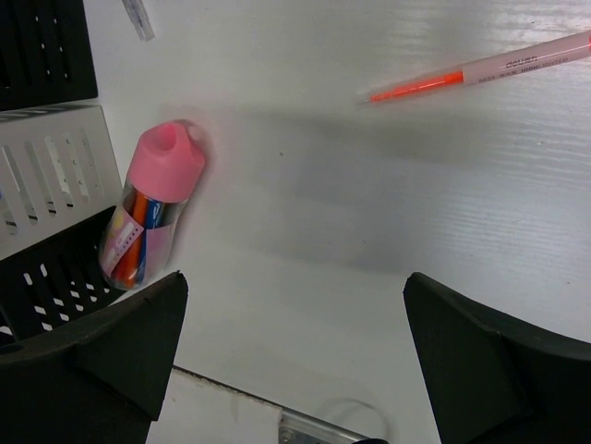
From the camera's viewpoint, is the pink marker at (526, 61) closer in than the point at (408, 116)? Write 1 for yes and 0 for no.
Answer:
1
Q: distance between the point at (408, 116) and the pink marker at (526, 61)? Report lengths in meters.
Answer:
0.056 metres
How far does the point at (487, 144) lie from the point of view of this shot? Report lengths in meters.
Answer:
0.183 metres
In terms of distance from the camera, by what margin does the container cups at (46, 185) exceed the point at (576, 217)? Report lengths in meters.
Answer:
0.047 metres
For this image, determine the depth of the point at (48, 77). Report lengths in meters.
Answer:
0.222 metres
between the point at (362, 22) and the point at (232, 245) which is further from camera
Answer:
The point at (232, 245)
